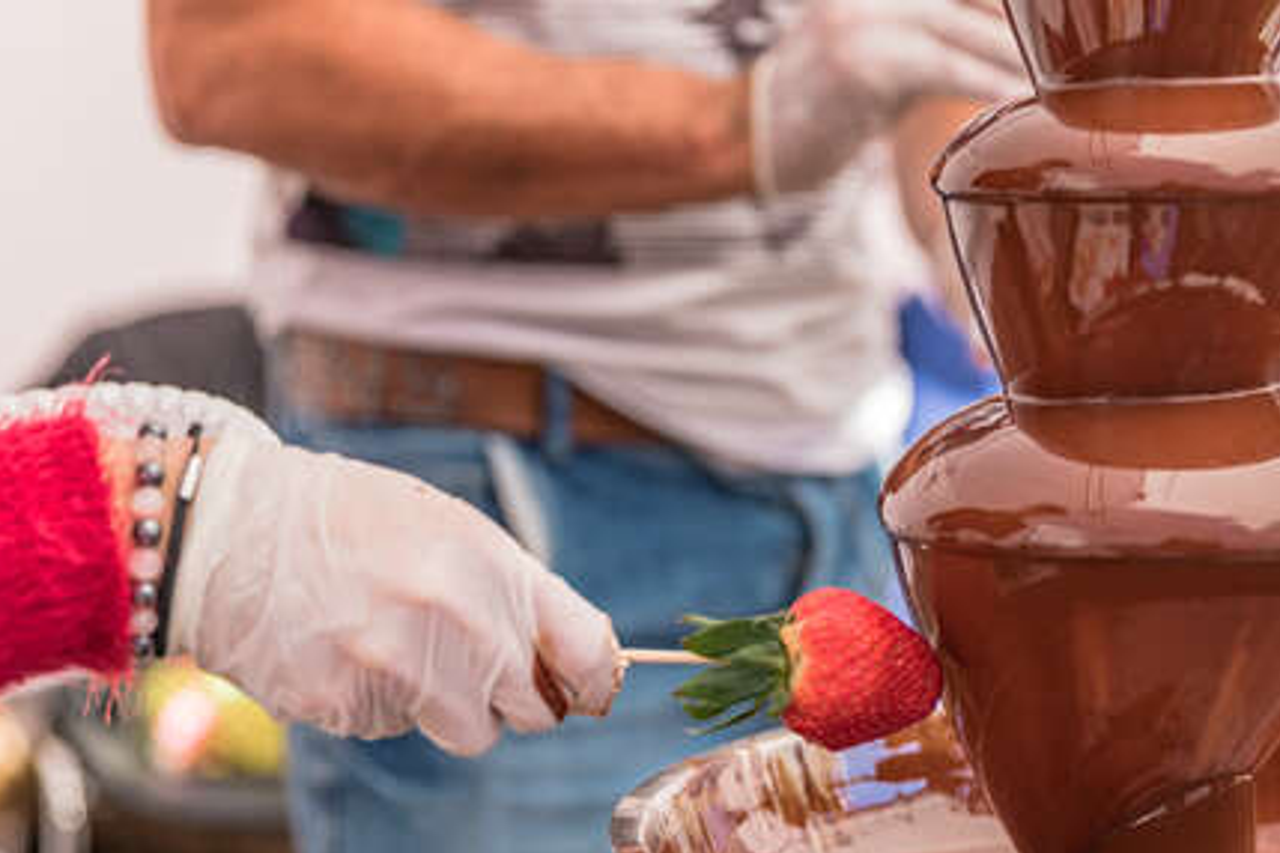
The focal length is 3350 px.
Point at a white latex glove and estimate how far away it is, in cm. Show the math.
Location: (380, 606)
Edge pixels: (189, 535), (613, 690)
Size in the image = √((613 − 189)² + (690 − 535)²) = 451 px
Actual size ≈ 13.6 cm
Depth = focal length × actual size ÷ size in the image = 3350 × 13.6 ÷ 451 = 101.0 cm
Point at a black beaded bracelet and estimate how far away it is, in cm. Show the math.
Location: (153, 535)
Edge pixels: (144, 657), (168, 433)
Size in the image = √((168 − 144)² + (657 − 433)²) = 225 px
Actual size ≈ 6.6 cm
Depth = focal length × actual size ÷ size in the image = 3350 × 6.6 ÷ 225 = 98.3 cm
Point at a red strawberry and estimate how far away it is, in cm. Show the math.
Location: (816, 669)
Edge pixels: (687, 681), (938, 672)
Size in the image = √((938 − 687)² + (681 − 672)²) = 251 px
Actual size ≈ 7.1 cm
Depth = focal length × actual size ÷ size in the image = 3350 × 7.1 ÷ 251 = 94.8 cm
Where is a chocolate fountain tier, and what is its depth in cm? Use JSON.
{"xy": [1156, 624], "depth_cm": 88.5}
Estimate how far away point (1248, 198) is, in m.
0.890
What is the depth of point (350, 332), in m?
1.503
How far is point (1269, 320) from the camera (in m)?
0.917
